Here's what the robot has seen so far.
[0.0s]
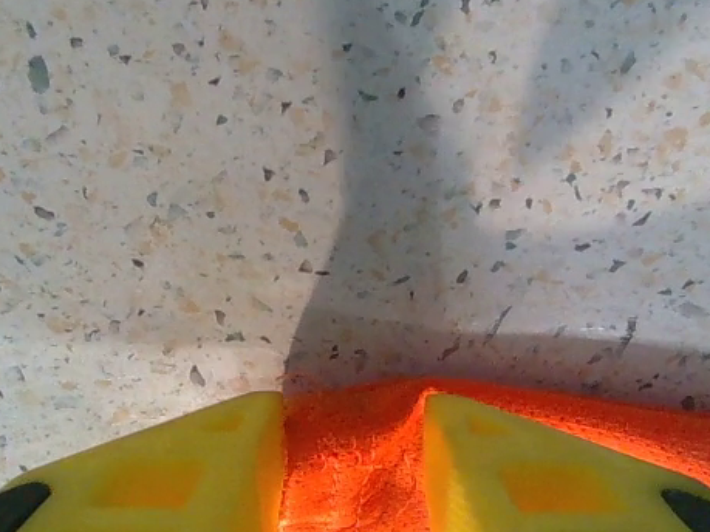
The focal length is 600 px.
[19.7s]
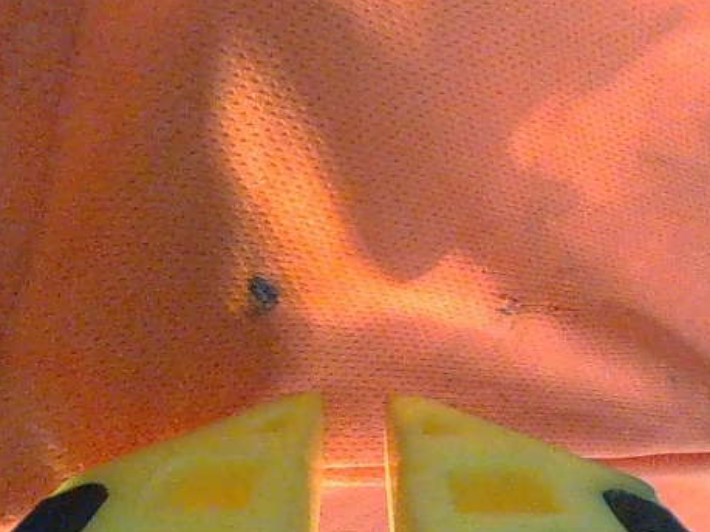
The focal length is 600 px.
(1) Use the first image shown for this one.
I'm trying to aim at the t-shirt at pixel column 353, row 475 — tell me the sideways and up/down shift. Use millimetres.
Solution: 0 to the right and 17 down
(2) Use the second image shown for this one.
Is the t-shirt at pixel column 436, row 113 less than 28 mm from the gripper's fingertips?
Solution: no
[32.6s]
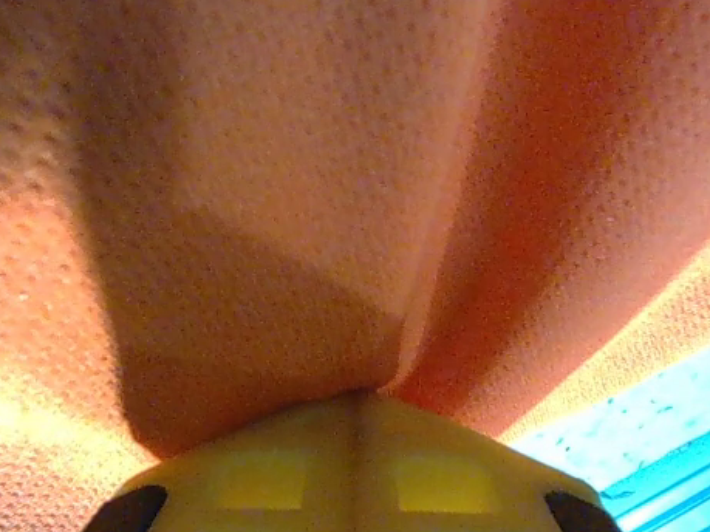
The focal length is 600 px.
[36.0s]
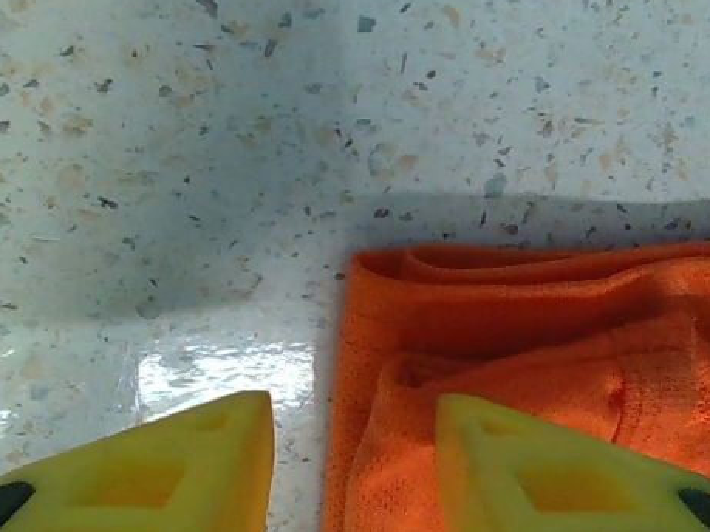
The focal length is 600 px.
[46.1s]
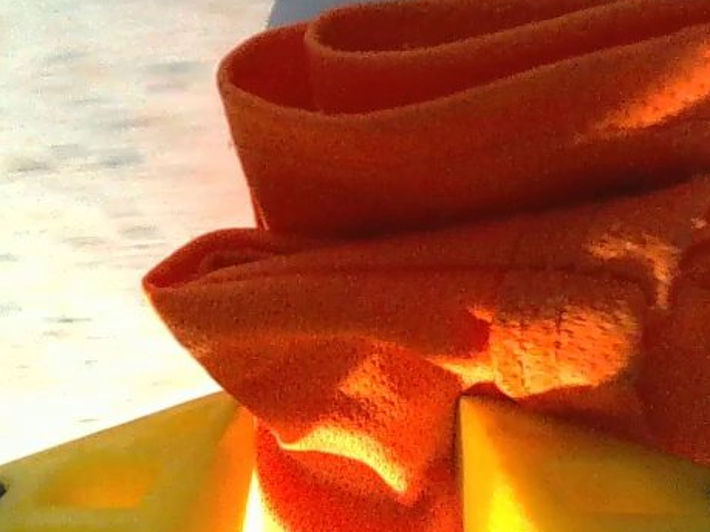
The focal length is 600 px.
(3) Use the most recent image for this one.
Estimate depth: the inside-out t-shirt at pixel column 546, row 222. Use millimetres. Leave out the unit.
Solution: 65
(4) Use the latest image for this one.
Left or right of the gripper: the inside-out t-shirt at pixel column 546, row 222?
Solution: right
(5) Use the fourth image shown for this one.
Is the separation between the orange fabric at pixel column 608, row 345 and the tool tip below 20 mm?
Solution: no
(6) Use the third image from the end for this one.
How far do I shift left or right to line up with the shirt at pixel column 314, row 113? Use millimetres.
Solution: 4 to the left
